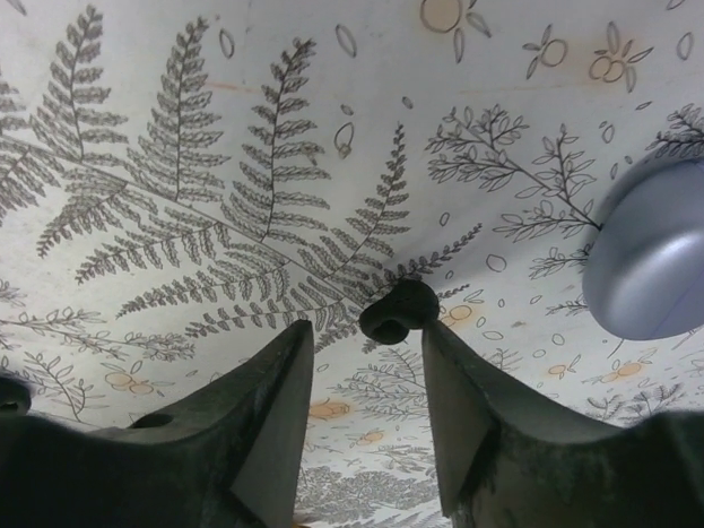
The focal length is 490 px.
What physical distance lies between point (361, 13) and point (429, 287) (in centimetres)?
9.0

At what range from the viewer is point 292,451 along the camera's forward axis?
0.108 m

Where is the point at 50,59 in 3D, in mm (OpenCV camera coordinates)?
(-56, -38, 92)

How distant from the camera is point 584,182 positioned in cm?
13.2

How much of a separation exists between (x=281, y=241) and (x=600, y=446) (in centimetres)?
10.6

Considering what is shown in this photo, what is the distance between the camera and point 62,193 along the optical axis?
0.115 metres

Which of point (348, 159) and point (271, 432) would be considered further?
point (348, 159)

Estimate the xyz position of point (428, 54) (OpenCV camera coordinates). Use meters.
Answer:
(0.016, -0.043, 0.099)

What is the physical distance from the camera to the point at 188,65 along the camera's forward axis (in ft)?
0.314

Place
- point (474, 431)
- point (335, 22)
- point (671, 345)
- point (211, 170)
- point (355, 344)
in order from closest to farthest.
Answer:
point (474, 431), point (335, 22), point (211, 170), point (355, 344), point (671, 345)

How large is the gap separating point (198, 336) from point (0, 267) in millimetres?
58

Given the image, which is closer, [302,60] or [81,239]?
[302,60]

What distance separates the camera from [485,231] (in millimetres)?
142

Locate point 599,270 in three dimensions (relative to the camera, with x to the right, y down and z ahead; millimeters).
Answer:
(73, 2, 141)

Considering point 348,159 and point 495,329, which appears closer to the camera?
point 348,159

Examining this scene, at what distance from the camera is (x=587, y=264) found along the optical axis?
14.9cm

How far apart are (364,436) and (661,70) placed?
0.669 feet

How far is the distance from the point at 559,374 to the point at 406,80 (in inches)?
6.86

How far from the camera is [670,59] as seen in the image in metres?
0.106

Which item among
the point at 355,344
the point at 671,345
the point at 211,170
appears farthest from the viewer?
the point at 671,345

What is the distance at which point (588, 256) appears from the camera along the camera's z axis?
158 millimetres

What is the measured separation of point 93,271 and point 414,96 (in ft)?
0.318

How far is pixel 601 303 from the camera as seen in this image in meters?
0.144
